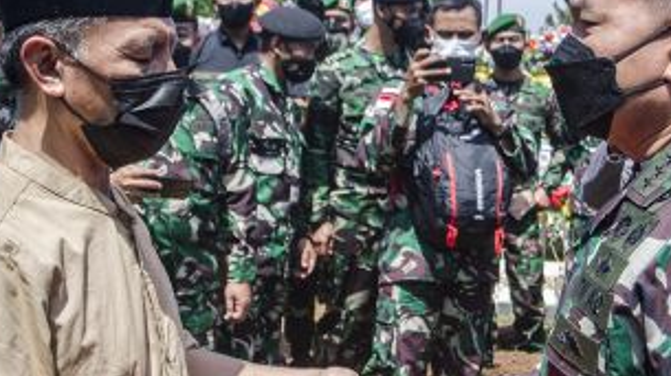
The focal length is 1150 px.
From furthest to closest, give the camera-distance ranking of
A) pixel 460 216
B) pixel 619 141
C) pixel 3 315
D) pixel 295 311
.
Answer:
pixel 295 311
pixel 460 216
pixel 619 141
pixel 3 315

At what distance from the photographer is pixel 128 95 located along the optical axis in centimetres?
226

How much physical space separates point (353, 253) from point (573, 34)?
490 cm

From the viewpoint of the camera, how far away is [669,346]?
5.79 ft

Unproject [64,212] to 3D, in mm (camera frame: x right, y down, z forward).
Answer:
(-489, 46, 2153)

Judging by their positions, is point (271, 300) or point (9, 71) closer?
point (9, 71)

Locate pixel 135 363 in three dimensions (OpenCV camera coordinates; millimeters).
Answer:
(-361, 320, 2118)

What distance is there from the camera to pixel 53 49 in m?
2.22

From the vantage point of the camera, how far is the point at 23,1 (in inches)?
88.2

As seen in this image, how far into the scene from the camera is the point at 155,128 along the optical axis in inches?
90.5

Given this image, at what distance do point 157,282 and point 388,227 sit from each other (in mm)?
3780

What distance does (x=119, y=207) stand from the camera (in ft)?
7.80

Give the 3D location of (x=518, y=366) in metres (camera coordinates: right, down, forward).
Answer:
(1.40, 1.37, 8.76)

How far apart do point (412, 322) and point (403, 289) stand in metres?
0.17

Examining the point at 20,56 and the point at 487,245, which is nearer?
the point at 20,56

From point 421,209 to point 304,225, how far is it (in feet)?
5.79

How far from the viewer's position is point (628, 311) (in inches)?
74.8

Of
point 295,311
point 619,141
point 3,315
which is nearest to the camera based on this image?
point 3,315

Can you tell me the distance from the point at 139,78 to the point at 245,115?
3.80 m

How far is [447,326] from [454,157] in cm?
90

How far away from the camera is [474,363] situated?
19.8ft

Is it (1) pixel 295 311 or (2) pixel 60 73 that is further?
(1) pixel 295 311

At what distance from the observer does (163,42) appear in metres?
2.33
